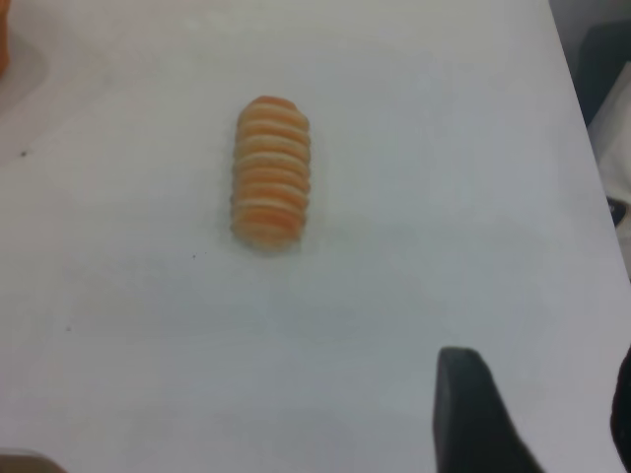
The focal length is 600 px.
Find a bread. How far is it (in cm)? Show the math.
Position in the image: (271, 173)
Endpoints: (231, 172), (309, 174)
Apparent size = √((309 - 231)² + (174 - 172)²) = 78 px
True size ≈ 6.3 cm
Distance from the camera = focal length · true size / apparent size = 600 · 6.3 / 78 = 48.5 cm
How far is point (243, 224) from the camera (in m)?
0.454
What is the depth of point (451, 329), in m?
0.460
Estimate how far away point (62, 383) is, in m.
0.414
